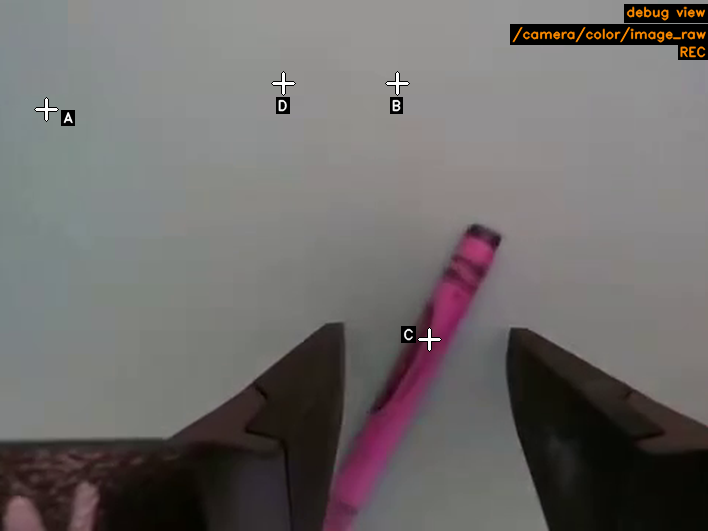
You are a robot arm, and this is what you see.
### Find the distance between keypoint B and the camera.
11.0 centimeters

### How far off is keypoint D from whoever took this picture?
11.1 centimeters

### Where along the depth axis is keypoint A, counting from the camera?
11.3 centimeters

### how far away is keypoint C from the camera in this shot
10.6 centimeters

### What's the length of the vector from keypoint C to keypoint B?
5.8 centimeters

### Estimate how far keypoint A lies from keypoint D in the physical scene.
5.4 centimeters

